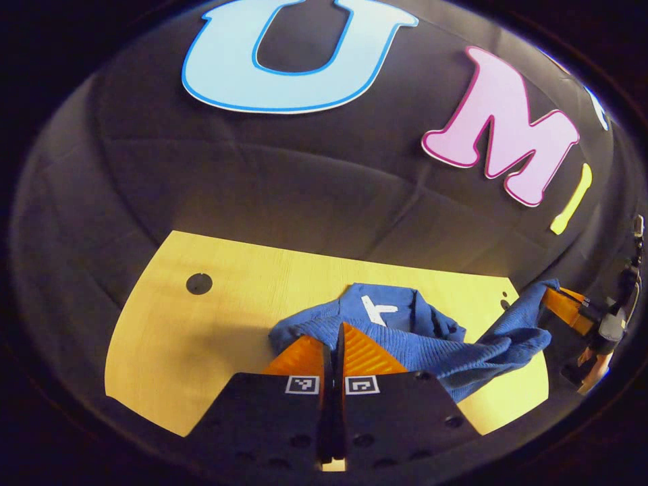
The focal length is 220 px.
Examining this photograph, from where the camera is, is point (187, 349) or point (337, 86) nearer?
point (337, 86)

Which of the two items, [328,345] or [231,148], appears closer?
[328,345]

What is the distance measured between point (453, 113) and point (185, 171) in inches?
16.45

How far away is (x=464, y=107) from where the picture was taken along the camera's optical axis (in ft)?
0.620

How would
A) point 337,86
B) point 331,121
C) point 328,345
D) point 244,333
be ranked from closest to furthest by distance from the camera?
1. point 328,345
2. point 337,86
3. point 331,121
4. point 244,333

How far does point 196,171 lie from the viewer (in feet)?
0.952

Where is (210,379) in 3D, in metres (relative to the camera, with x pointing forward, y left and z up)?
(0.242, 0.184, -0.243)

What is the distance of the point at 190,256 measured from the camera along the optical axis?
42.0 centimetres

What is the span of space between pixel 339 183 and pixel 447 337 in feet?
1.346

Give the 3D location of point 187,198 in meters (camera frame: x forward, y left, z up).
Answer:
(0.335, 0.254, 0.095)

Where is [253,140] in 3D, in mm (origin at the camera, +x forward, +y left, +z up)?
(254, 98, 160)

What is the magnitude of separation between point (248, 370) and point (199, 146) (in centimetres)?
40.4

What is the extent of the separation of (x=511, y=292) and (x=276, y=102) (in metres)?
0.915

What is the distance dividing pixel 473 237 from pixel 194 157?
591 mm

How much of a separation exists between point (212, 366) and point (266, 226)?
304mm

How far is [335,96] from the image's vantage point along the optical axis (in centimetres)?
19.4

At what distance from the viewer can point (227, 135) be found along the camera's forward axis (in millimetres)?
244

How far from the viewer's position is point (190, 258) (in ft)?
1.369

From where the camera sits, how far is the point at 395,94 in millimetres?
191

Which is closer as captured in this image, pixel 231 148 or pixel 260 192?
pixel 231 148

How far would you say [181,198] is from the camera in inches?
13.12

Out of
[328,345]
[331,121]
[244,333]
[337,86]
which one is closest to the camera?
[328,345]

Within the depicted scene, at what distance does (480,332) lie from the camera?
40.7cm
